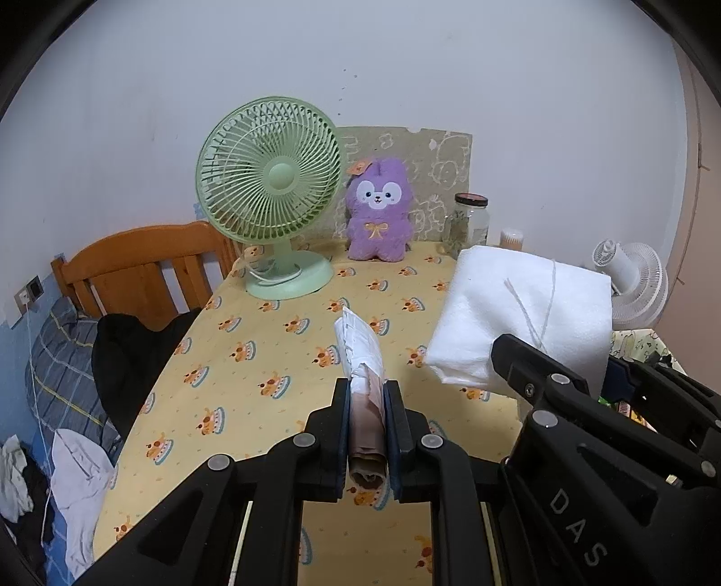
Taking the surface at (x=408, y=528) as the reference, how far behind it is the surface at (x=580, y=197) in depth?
38.7 cm
